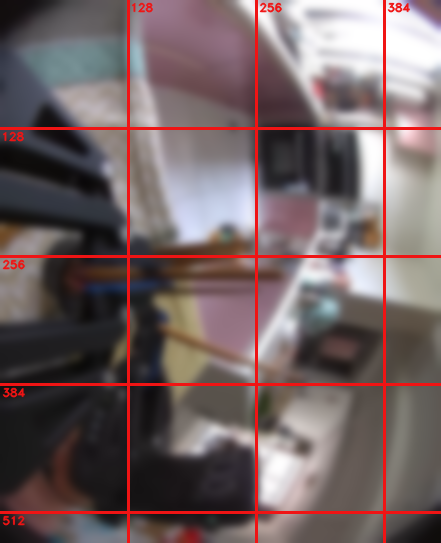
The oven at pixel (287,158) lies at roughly 1867 millimeters from the camera.
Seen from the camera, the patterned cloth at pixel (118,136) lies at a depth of 213 millimeters.
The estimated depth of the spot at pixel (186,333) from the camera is 433 millimeters.
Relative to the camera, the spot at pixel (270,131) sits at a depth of 1801 millimeters.
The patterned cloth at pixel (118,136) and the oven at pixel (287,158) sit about 2107 millimeters from each other.
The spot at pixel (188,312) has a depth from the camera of 429 millimeters.
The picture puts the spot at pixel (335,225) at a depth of 2082 millimeters.
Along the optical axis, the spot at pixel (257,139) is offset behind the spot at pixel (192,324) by 1468 millimeters.
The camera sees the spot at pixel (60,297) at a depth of 131 millimeters.
